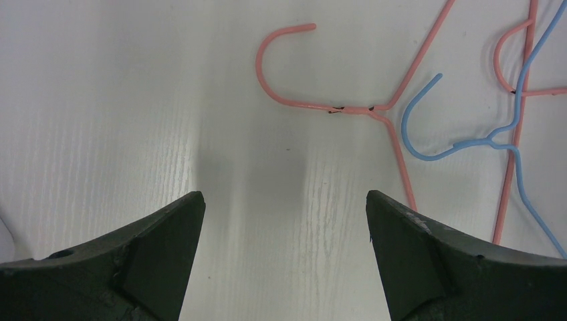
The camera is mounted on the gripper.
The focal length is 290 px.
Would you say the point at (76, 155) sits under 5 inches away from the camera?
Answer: No.
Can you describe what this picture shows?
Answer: Two dark gripper fingers reach over a pale, smooth surface where several bent, coated wire hooks are lying.
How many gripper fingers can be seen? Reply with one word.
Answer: Two
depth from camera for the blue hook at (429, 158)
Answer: 8.9 inches.
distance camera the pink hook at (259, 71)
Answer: 7.9 inches.
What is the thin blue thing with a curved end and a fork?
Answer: It looks like a hook made of blue coated wire.
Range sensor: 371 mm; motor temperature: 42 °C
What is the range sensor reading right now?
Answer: 371 mm
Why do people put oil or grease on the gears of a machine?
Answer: It reduces friction and wear so the gears turn smoothly and last longer.
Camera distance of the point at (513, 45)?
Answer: 9.2 inches.
